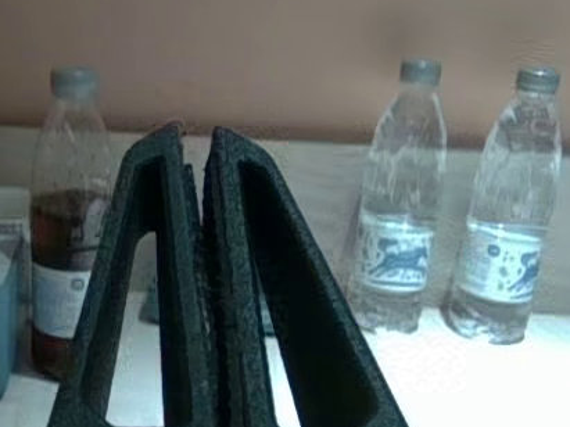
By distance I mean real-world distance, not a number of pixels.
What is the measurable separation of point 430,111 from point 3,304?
376mm

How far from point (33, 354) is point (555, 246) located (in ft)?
1.557

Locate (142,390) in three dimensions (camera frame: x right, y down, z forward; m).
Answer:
(-0.104, 0.127, 0.640)

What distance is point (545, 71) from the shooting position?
754 mm

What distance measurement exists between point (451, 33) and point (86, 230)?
373 mm

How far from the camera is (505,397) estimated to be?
2.351 ft

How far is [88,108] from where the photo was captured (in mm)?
603

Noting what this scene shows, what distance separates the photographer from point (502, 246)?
2.565 feet

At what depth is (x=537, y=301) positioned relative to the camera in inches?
34.39

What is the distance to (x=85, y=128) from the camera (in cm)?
60.3

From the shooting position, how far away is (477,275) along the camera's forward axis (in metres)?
0.792

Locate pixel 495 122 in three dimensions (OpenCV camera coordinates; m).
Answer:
(0.178, -0.080, 0.837)

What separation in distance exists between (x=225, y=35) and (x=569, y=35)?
0.292m

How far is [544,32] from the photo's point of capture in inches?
32.08

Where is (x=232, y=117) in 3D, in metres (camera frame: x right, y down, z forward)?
(-0.050, -0.085, 0.799)

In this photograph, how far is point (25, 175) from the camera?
75.9 cm

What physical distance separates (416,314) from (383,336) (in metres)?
0.035
